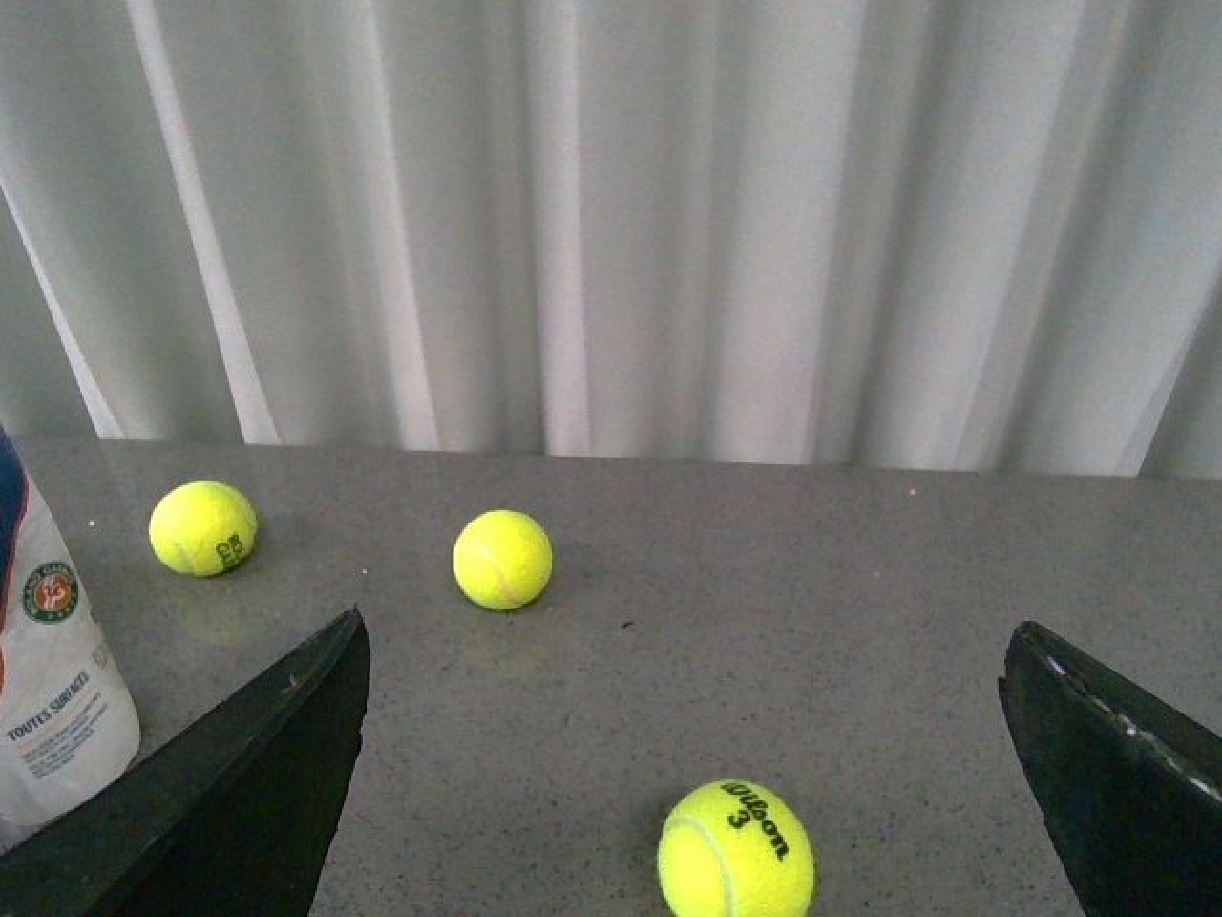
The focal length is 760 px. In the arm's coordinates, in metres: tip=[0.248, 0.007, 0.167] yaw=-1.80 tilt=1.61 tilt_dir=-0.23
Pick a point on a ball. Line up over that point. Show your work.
Ball: pixel (736, 858)
Where the gripper would land: below the image
Offset right in the image ≈ 0.035 m
Offset up in the image ≈ 0.117 m
Image right, in the arm's axes = (cos(yaw), sin(yaw)) = (cos(-1.80), sin(-1.80)) = (-0.227, -0.974)
Image up, in the arm's axes = (-sin(yaw), cos(yaw)) = (0.974, -0.227)
Move = offset right × image right + offset up × image up = 0.035 × (-0.227, -0.974) + 0.117 × (0.974, -0.227) = (0.106, -0.061) m
Target = tip + move = (0.248, 0.007) + (0.106, -0.061) = (0.354, -0.054) m
Distance to move = √(0.106² + (-0.061)²) = 0.122 m
Already lined up (within 0.02 m)? 0.122 ≥ 0.02, so no
